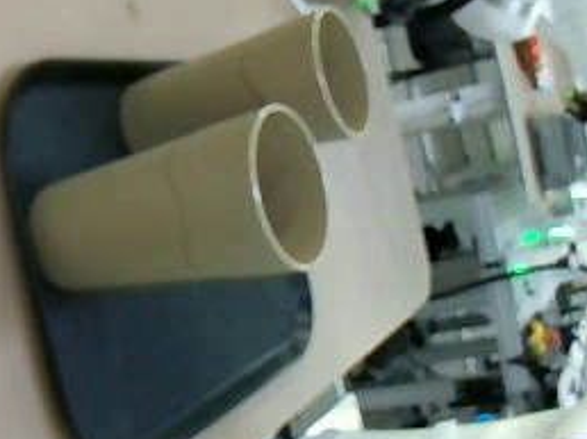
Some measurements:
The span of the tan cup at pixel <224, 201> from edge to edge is 71 millimeters.
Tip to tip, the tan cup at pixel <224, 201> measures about 167 millimeters.
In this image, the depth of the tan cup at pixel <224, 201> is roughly 392 millimeters.
